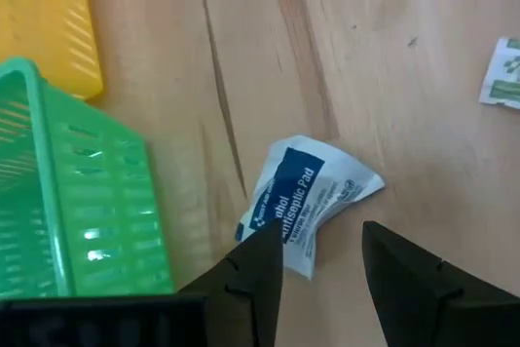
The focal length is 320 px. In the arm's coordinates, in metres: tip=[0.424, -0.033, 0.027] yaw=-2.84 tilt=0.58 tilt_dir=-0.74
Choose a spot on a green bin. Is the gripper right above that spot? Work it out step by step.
Green bin: pixel (51, 195)
Going straight down, the gripper lands at: (333, 232)
Offset right in the picture ≈ -0.068 m
Offset up in the picture ≈ 0.011 m
Picture right, in the arm's axes = (cos(yaw), sin(yaw)) = (cos(-2.84), sin(-2.84)) = (-0.955, -0.297)
Picture up, in the arm's axes = (-sin(yaw), cos(yaw)) = (0.297, -0.955)
Move = offset right × picture right + offset up × picture up = -0.068 × (-0.955, -0.297) + 0.011 × (0.297, -0.955) = (0.068, 0.010) m
New position = tip + move = (0.424, -0.033) + (0.068, 0.010) = (0.492, -0.023) m
Distance to move = √(0.068² + 0.010²) = 0.069 m
Lined up (within 0.02 m)? 0.069 ≥ 0.02, so no
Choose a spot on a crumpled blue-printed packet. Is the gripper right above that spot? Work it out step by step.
Crumpled blue-printed packet: pixel (305, 202)
Going straight down, the gripper lands at: (333, 232)
Offset right in the picture ≈ -0.010 m
Offset up in the picture ≈ 0.012 m
Picture right, in the arm's axes = (cos(yaw), sin(yaw)) = (cos(-2.84), sin(-2.84)) = (-0.955, -0.297)
Picture up, in the arm's axes = (-sin(yaw), cos(yaw)) = (0.297, -0.955)
Move = offset right × picture right + offset up × picture up = -0.010 × (-0.955, -0.297) + 0.012 × (0.297, -0.955) = (0.013, -0.008) m
New position = tip + move = (0.424, -0.033) + (0.013, -0.008) = (0.437, -0.041) m
Distance to move = √(0.013² + (-0.008)²) = 0.015 m
Lined up (within 0.02 m)? 0.015 < 0.02, so yes
